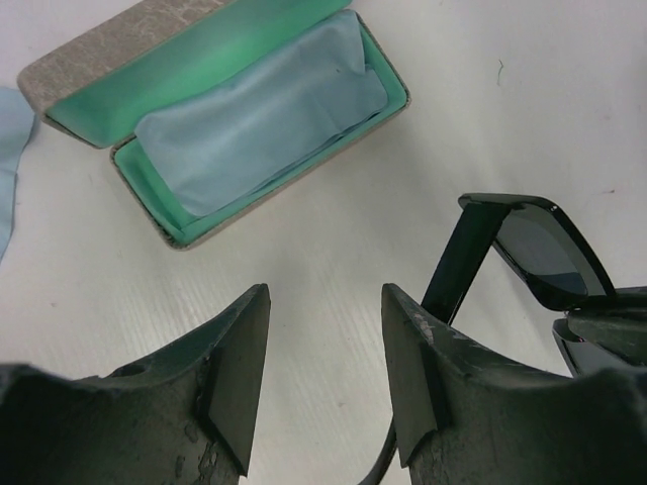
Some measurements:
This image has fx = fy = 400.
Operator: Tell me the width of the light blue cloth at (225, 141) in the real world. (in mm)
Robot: 57 mm.
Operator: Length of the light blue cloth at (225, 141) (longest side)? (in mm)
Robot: 132 mm.
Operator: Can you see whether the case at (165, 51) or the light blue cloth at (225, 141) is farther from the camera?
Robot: The light blue cloth.
